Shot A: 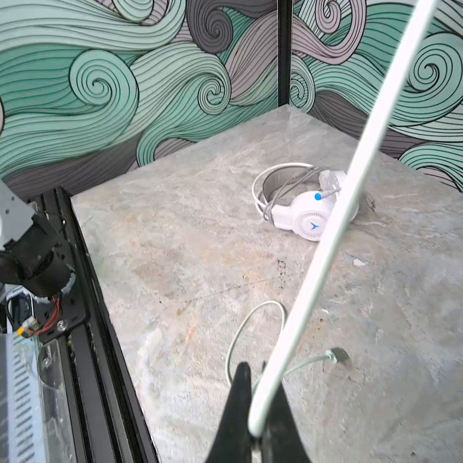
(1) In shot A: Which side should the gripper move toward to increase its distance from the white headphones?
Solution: left
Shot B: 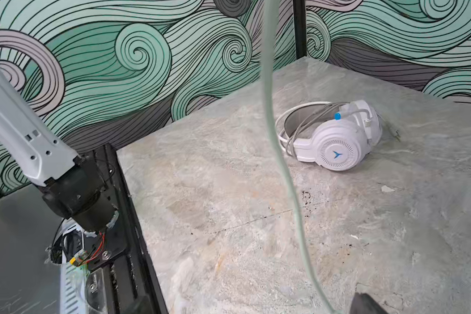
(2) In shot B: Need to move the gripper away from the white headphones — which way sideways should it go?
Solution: left
